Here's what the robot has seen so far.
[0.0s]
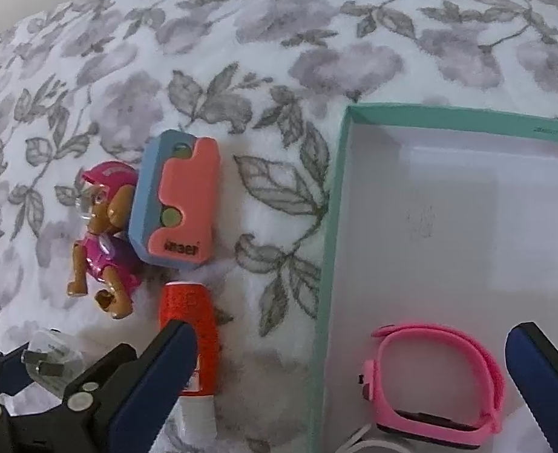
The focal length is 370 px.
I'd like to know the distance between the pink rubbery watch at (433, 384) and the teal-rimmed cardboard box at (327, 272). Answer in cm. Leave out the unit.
6.9
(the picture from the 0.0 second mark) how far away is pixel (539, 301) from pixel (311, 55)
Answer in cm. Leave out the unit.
20.1
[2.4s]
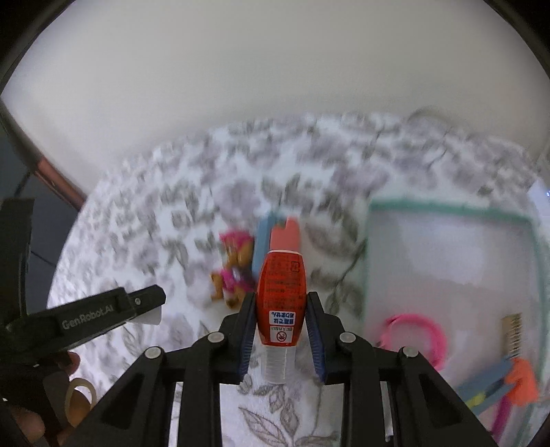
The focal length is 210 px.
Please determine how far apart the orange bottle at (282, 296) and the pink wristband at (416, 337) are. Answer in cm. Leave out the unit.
13.1
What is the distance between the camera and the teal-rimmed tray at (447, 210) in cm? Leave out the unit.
16.0
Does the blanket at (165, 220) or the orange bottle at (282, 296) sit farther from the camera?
blanket
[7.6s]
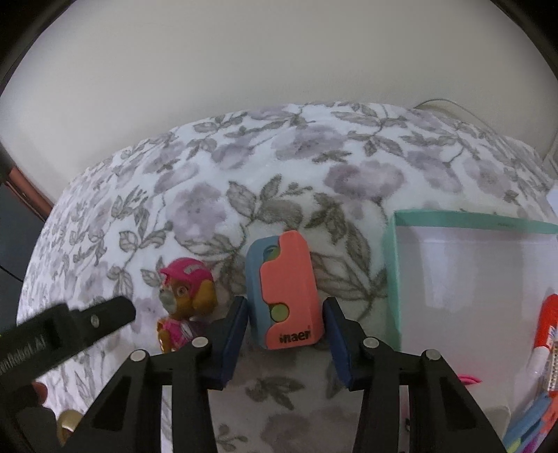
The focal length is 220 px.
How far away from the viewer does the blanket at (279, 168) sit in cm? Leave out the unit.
19.2
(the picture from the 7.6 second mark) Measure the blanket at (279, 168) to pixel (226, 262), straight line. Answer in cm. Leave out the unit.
10.1
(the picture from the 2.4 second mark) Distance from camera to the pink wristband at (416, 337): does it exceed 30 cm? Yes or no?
no
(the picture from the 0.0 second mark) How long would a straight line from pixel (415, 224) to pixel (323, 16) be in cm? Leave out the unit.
17.5
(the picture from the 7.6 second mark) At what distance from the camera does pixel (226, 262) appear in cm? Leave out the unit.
15.6
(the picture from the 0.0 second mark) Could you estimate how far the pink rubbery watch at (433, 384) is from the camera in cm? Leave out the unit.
14.2
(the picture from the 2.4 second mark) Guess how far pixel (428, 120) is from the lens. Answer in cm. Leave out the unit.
24.7
